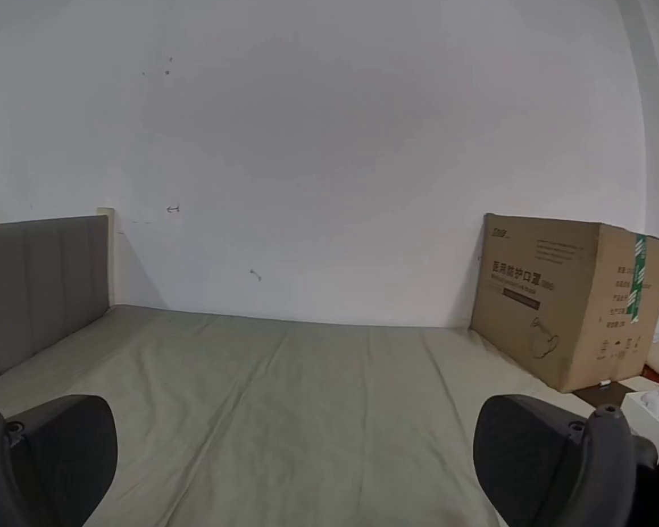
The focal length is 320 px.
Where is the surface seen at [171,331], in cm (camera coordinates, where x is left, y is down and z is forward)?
(50.0, 22.4, 93.9)

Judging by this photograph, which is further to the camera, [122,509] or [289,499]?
[289,499]

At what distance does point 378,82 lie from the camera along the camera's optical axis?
1102 millimetres

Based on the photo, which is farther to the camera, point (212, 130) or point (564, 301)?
point (212, 130)

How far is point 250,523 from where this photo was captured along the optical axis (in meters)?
0.340

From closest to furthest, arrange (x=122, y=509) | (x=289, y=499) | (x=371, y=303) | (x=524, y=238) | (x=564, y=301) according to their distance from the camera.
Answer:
1. (x=122, y=509)
2. (x=289, y=499)
3. (x=564, y=301)
4. (x=524, y=238)
5. (x=371, y=303)

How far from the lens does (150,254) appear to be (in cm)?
109.9

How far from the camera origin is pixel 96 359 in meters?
0.661

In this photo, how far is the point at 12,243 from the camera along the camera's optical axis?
50.9cm

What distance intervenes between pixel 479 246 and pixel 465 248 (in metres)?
0.068

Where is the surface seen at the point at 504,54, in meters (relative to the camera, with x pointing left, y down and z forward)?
(-0.825, -0.925, 1.138)

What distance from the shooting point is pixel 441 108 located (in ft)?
3.768

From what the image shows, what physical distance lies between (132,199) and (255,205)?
48.6 centimetres

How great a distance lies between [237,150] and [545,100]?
142.4 cm

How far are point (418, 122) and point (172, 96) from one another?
949 millimetres

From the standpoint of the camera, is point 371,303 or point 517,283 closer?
point 517,283

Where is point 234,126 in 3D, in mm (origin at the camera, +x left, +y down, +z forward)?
(338, -496, 1064)

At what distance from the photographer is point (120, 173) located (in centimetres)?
103.0

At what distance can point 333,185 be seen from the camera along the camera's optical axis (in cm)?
114.9

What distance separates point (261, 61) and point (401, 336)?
1.141 metres

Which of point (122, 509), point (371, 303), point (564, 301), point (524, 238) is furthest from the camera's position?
point (371, 303)

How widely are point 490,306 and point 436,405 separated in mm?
644

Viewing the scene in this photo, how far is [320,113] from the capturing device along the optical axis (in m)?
1.096
